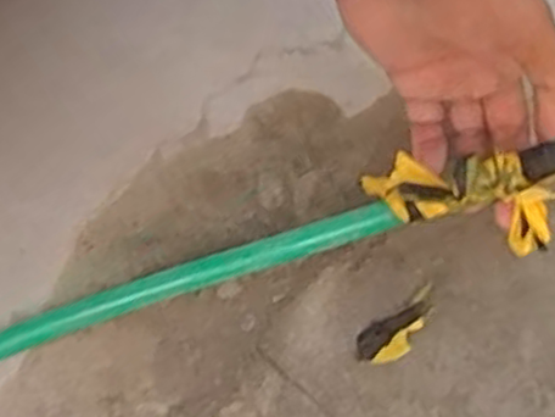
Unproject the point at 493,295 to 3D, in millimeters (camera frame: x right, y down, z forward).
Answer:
(137, 55, 537)

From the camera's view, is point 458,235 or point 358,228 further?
point 458,235

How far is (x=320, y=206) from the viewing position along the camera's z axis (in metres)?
0.546

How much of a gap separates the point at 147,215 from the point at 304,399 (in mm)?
152

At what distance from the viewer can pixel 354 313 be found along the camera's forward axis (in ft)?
1.736

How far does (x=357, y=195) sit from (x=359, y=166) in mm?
20

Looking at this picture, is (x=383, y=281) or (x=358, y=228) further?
(x=383, y=281)

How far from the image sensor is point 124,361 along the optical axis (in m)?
0.521

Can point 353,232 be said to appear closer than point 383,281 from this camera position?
Yes

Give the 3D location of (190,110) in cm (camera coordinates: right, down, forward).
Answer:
(-5.8, -6.5, 55.6)

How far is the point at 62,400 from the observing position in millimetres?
514

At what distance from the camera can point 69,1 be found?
0.570 meters

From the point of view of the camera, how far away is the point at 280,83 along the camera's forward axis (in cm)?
56.0

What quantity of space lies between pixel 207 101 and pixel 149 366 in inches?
6.89

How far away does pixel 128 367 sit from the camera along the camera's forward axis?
0.520 m

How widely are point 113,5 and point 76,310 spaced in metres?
0.211

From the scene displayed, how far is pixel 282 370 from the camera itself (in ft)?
1.714

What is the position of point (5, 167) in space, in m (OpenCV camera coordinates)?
(-0.177, -0.027, 0.546)

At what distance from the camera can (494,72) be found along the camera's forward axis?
46.0 centimetres

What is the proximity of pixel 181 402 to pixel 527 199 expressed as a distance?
0.782 feet

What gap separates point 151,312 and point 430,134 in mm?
202
